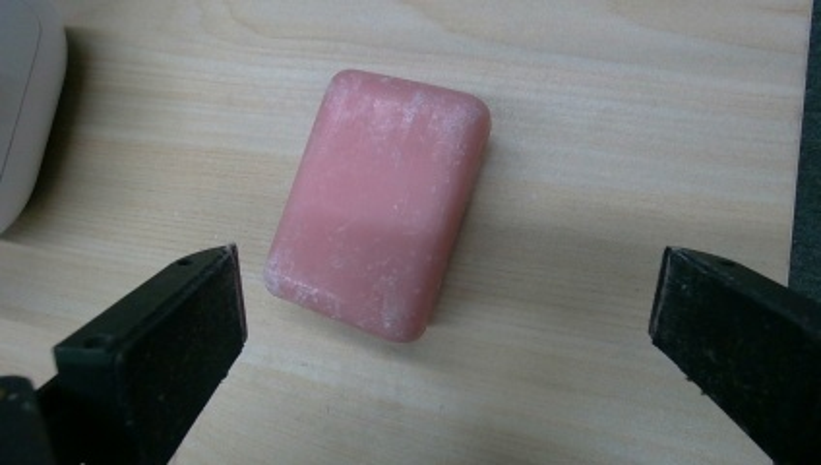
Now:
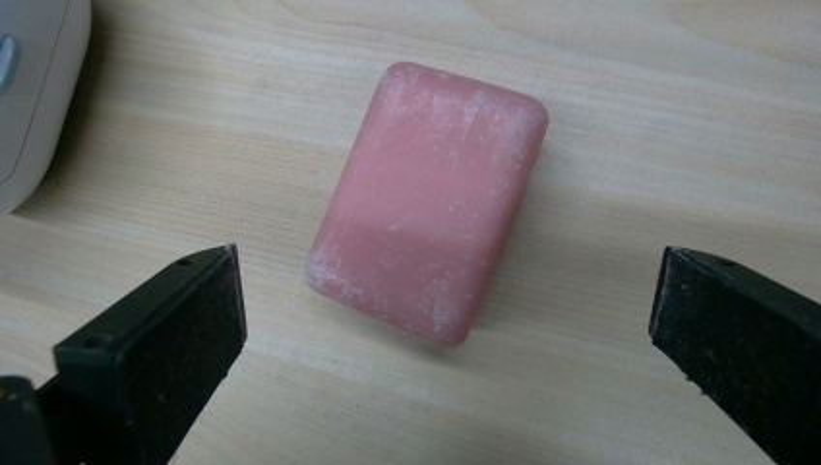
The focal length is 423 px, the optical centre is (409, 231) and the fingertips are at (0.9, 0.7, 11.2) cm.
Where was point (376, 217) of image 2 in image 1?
[326, 220]
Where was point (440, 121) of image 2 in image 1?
[382, 123]
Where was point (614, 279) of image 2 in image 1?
[570, 269]
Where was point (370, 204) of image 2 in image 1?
[320, 207]
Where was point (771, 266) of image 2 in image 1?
[723, 245]
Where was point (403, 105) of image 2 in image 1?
[347, 111]
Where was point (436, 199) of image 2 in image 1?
[380, 198]
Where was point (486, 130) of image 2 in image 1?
[426, 129]
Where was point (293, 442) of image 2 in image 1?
[267, 446]
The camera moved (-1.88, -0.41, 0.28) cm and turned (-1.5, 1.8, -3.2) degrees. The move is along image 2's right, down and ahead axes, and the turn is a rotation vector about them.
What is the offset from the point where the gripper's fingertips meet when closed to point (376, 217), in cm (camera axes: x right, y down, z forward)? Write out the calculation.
In image 1: (326, 220)
Lens distortion: small
Corrected for the turn = (326, 220) rotated by (1.5, -1.8, 3.2) degrees = (313, 204)
Parallax in x = 313 - 376 = -63 px
Pixels from centre = 313 - 409 = -96 px
Depth = (focal length * move right - pixels from centre * move ahead) / parallax = (423 * (-1.88) - (-96) * 0.28) / (-63) = (-795.24 - (-26.88)) / (-63) = -768.36 / (-63) = 12.2 cm
Right of the camera = (x - centre x) * depth / focal length = (376 - 409) * 12.2 / 423 = -1.0 cm
Down from the camera = (y - centre y) * depth / focal length = (217 - 231) * 12.2 / 423 = -0.4 cm
From the fingertips = (right, down, depth) - fingertips = (-1.0, -0.4, 12.2) - (0.9, 0.7, 11.2) = (-1.9, -1.1, 1.0) cm
Would closing now pinch that exact spot? maybe
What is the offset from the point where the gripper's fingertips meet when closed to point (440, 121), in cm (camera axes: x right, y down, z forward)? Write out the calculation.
In image 1: (382, 123)
Lens distortion: small
Corrected for the turn = (382, 123) rotated by (1.5, -1.8, 3.2) degrees = (375, 109)
Parallax in x = 375 - 440 = -65 px
Pixels from centre = 375 - 409 = -34 px
Depth = (focal length * move right - pixels from centre * move ahead) / parallax = (423 * (-1.88) - (-34) * 0.28) / (-65) = (-795.24 - (-9.52)) / (-65) = -785.72 / (-65) = 12.1 cm
Right of the camera = (x - centre x) * depth / focal length = (440 - 409) * 12.1 / 423 = 0.9 cm
Down from the camera = (y - centre y) * depth / focal length = (121 - 231) * 12.1 / 423 = -3.1 cm
From the fingertips = (right, down, depth) - fingertips = (0.9, -3.1, 12.1) - (0.9, 0.7, 11.2) = (0.0, -3.8, 0.9) cm
Would closing now pinch that exact spot? no
